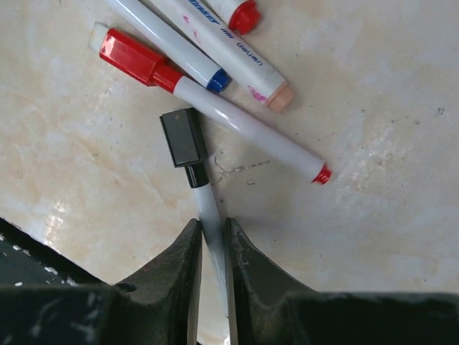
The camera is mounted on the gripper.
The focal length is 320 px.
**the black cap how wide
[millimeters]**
15 mm

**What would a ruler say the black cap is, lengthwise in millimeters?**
33 mm

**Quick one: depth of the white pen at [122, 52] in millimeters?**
129 mm

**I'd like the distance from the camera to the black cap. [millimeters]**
133 mm

